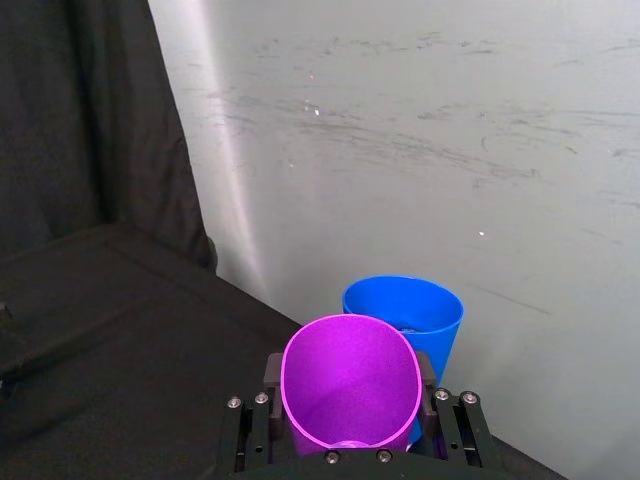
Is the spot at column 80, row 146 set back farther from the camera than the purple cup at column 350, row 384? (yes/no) yes
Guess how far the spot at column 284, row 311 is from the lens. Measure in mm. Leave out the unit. 1075
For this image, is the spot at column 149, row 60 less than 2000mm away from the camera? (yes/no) yes
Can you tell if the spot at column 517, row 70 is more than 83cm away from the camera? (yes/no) no
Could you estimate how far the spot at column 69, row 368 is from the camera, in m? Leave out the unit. 0.431
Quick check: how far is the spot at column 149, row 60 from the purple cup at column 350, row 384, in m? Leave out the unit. 0.775
